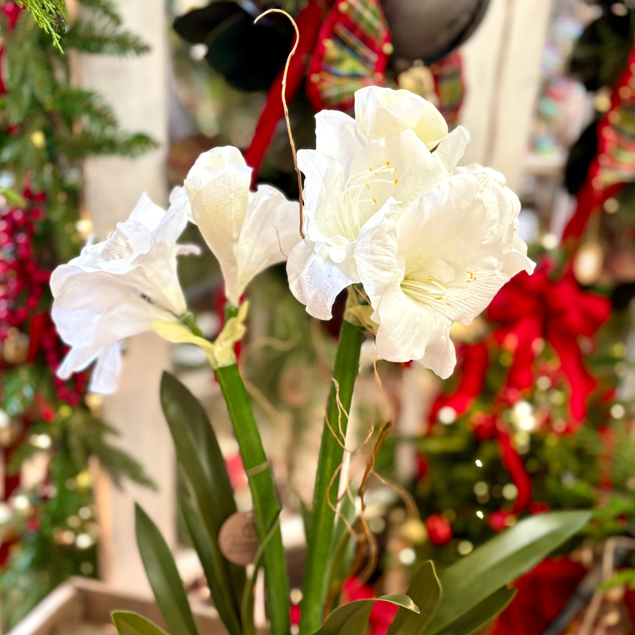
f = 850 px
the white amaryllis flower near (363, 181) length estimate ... 15.3 centimetres
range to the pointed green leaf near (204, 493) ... 67.8 centimetres
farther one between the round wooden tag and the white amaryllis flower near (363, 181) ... The round wooden tag
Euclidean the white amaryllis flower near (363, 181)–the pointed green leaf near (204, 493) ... 28.4 centimetres
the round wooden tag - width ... 3.0 centimetres
